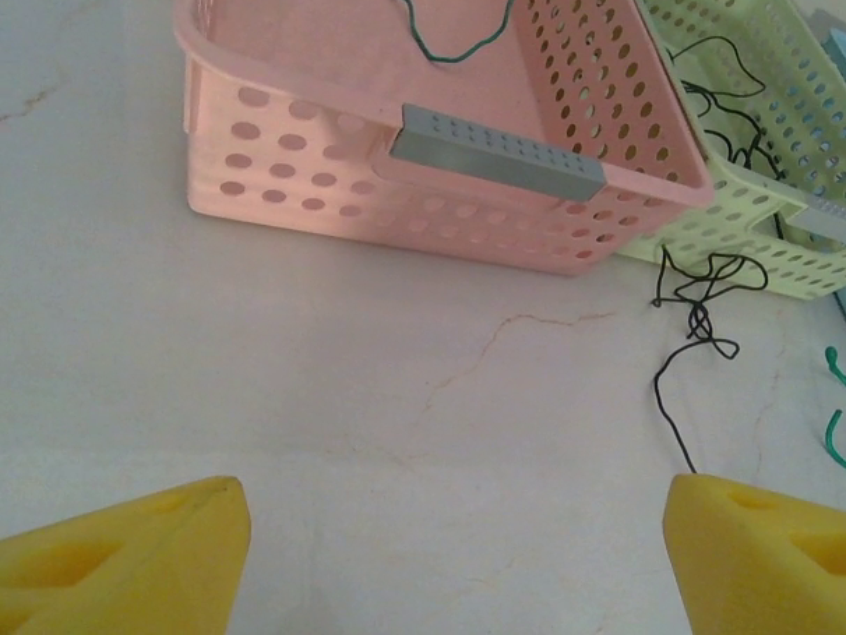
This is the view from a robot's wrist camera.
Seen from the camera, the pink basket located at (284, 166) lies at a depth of 18.6 cm.
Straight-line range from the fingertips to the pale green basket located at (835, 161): 42.6 cm.
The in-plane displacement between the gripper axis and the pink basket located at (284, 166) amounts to 5.8 cm to the left and 3.2 cm up.
